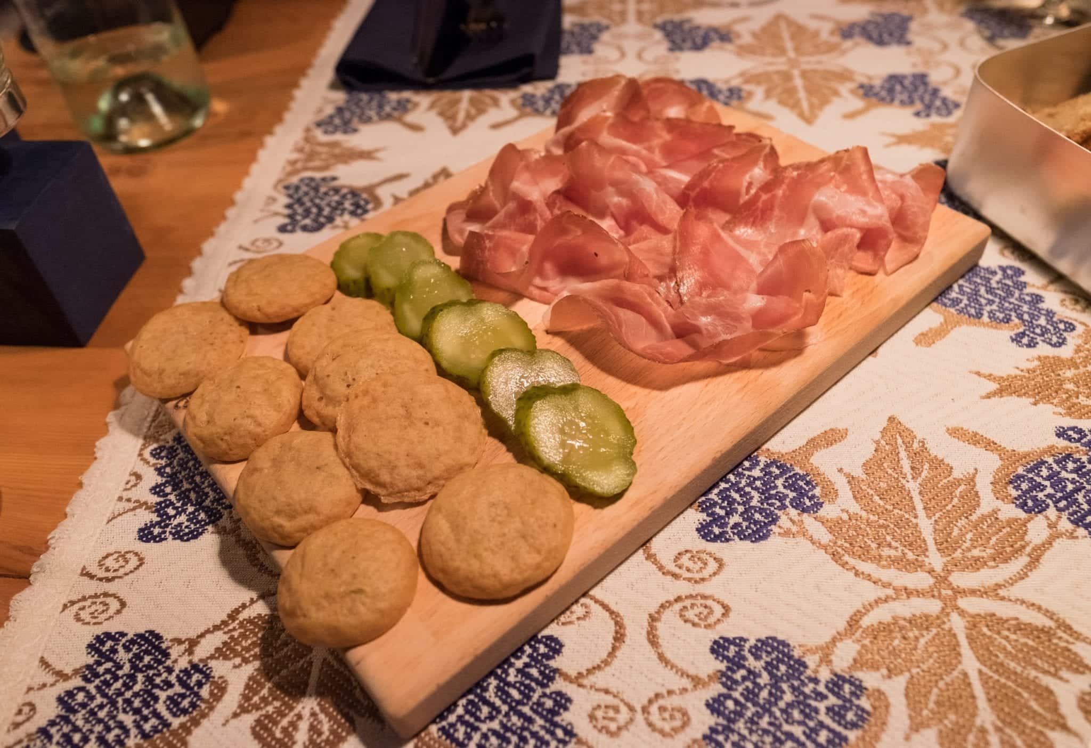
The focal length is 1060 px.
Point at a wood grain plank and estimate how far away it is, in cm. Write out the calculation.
Pixel: (666, 450)
Endpoints: (351, 653), (960, 215)
Apparent size = sqrt((960 - 351)^2 + (653 - 215)^2) = 750 px
Real size ≈ 28.5 cm
Depth = focal length * real size / apparent size = 1060 * 28.5 / 750 = 40.3 cm
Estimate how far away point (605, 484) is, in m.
0.376
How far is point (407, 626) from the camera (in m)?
0.350
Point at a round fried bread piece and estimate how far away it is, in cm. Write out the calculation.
Pixel: (496, 531)
Endpoints: (424, 562), (571, 499)
Apparent size = sqrt((571 - 424)^2 + (562 - 499)^2) = 160 px
Real size ≈ 5.3 cm
Depth = focal length * real size / apparent size = 1060 * 5.3 / 160 = 35.1 cm
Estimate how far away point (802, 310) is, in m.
0.419
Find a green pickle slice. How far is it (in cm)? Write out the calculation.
Pixel: (577, 436)
Endpoints: (521, 395), (632, 478)
Apparent size = sqrt((632 - 521)^2 + (478 - 395)^2) = 139 px
Real size ≈ 5.0 cm
Depth = focal length * real size / apparent size = 1060 * 5.0 / 139 = 38.1 cm
